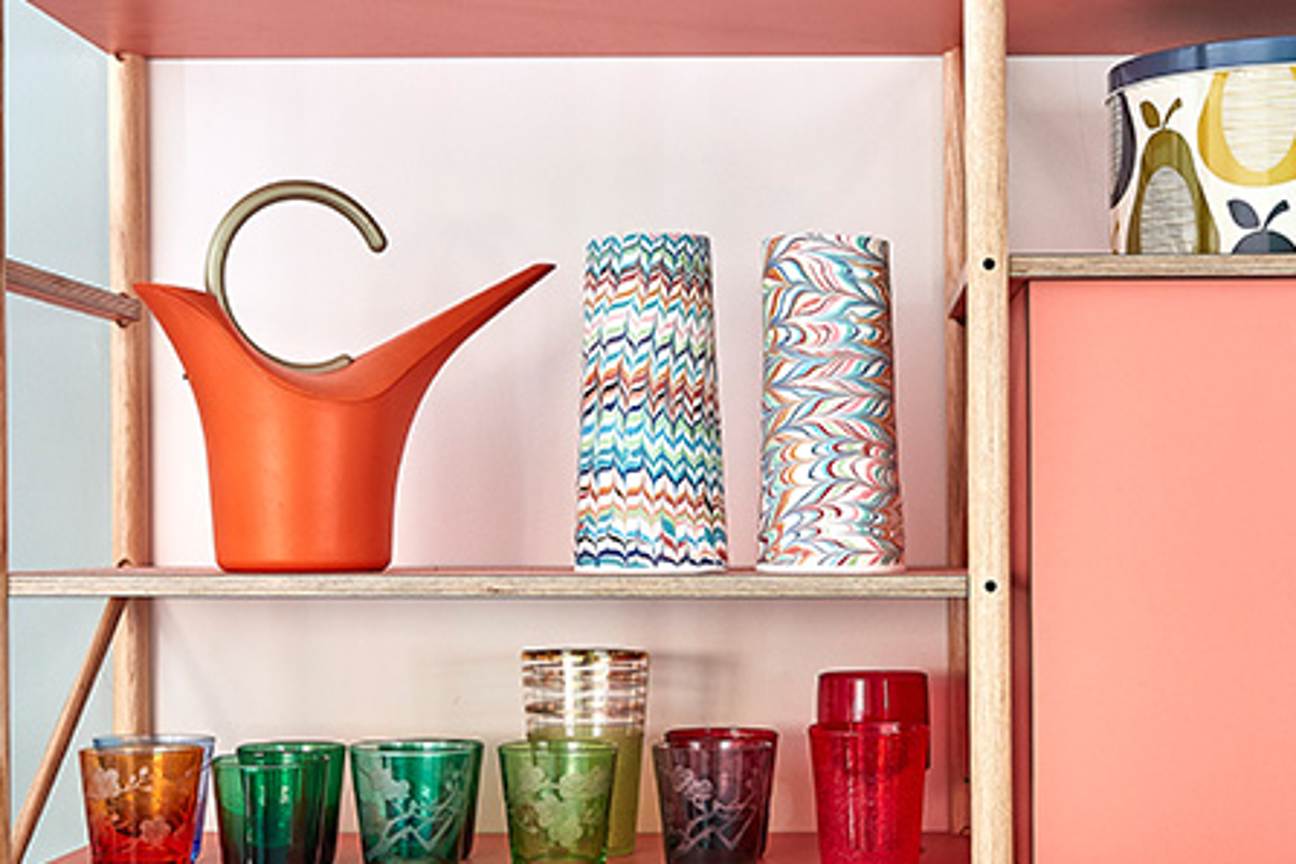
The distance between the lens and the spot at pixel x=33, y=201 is 2.216 metres.
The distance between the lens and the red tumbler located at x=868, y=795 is 1.970 metres.
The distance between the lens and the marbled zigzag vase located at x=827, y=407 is 2.022 metres.
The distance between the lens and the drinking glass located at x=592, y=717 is 2.078 metres.
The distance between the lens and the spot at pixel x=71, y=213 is 2.230 metres.
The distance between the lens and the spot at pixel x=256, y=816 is 1.959 metres.
